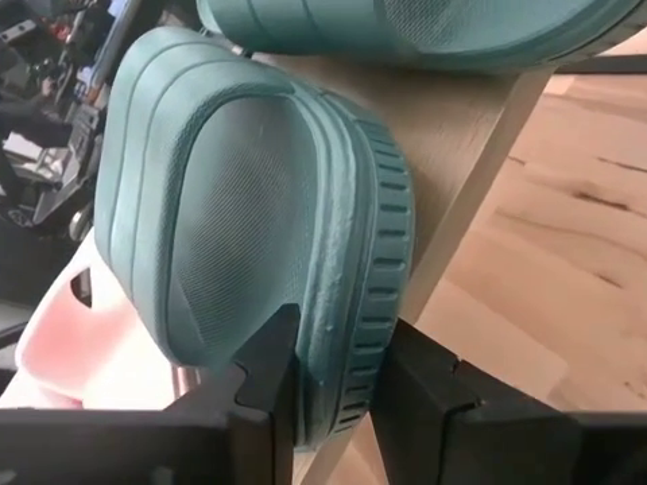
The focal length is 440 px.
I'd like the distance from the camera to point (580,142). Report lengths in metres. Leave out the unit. 0.264
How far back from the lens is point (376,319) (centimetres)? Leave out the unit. 8.8
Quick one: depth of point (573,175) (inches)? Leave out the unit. 10.2
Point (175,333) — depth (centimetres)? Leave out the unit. 11.9
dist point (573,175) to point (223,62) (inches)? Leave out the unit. 8.7
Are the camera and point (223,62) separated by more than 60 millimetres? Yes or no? yes
